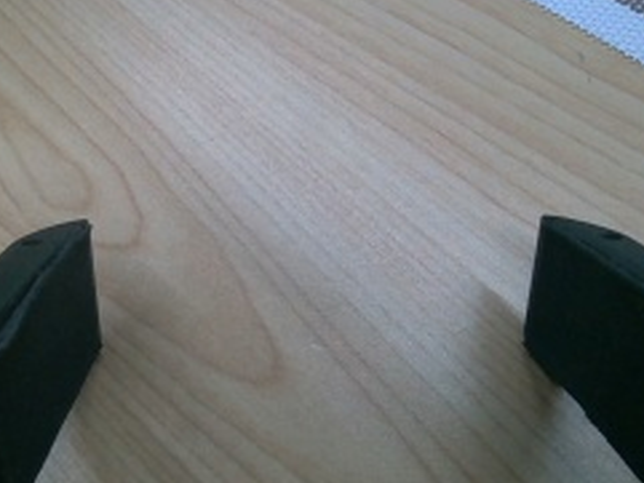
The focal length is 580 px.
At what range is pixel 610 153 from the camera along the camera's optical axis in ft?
0.422

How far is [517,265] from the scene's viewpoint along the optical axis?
0.376 feet

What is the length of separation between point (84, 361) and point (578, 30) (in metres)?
0.134

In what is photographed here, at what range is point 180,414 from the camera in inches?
3.79

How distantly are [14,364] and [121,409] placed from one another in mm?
39

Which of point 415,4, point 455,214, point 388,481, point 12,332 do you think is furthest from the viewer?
point 415,4

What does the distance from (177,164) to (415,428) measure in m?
0.067

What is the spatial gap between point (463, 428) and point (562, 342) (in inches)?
0.98

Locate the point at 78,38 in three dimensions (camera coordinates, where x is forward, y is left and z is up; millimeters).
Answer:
(130, 58, 48)

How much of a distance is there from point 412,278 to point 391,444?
0.030 metres

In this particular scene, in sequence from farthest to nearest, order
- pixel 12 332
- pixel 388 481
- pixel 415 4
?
pixel 415 4
pixel 388 481
pixel 12 332

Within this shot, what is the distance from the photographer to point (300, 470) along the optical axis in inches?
3.72

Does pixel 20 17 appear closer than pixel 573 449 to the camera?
No

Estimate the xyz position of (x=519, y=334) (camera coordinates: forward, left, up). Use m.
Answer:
(0.108, -0.035, -0.017)

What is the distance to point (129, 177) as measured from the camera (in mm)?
115

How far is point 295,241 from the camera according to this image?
112mm

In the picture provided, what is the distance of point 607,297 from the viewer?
7.6 cm

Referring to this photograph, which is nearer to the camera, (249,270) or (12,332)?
(12,332)

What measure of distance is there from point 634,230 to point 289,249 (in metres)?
0.068

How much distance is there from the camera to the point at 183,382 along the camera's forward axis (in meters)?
0.098

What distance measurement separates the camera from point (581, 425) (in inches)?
4.03

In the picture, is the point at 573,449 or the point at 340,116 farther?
the point at 340,116

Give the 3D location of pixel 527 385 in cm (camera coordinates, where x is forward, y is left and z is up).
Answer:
(10.5, -3.5, -2.5)
